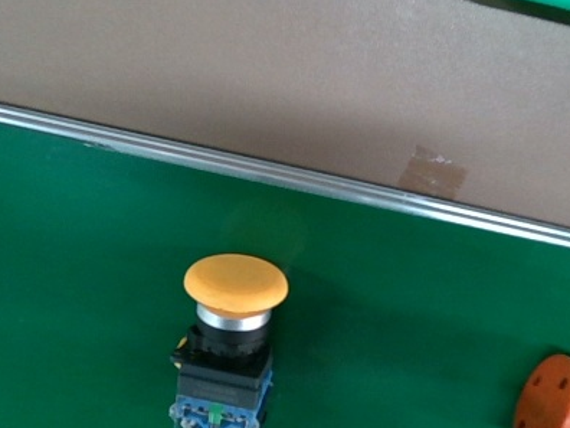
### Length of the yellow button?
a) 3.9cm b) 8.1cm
a

